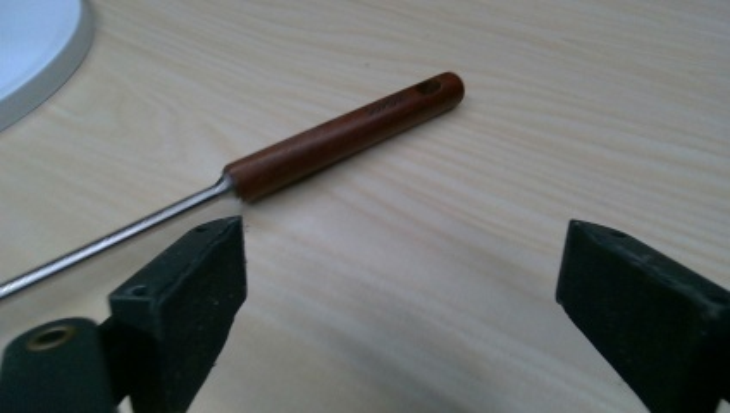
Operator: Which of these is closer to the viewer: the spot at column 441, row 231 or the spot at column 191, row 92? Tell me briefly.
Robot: Closer: the spot at column 441, row 231
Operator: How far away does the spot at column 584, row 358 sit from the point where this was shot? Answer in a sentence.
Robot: I'd estimate 131 mm.
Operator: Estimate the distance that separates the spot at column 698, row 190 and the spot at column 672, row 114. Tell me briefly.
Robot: Close to 51 mm.
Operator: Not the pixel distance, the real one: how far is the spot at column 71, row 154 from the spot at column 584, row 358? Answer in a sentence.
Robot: It's about 242 mm.
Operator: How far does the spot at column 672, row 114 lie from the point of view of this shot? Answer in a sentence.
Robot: It's 200 mm away.
